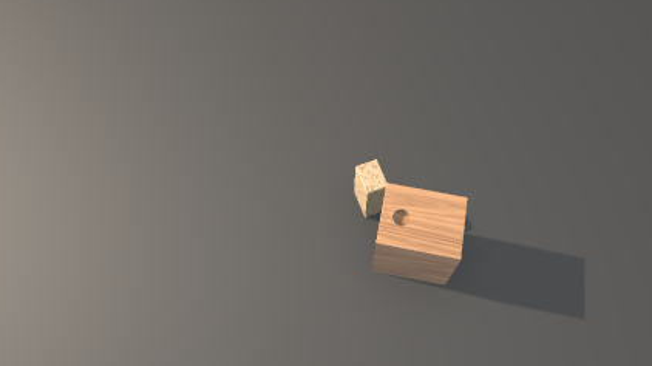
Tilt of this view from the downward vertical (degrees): 23 degrees
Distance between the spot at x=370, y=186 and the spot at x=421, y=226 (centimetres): 5.7 centimetres
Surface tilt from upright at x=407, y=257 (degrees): 1 degree
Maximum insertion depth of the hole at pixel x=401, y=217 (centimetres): 0.6 centimetres
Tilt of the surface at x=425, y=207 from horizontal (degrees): 0 degrees
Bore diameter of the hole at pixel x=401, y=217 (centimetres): 1.3 centimetres
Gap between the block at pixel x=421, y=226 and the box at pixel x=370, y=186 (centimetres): 0.4 centimetres
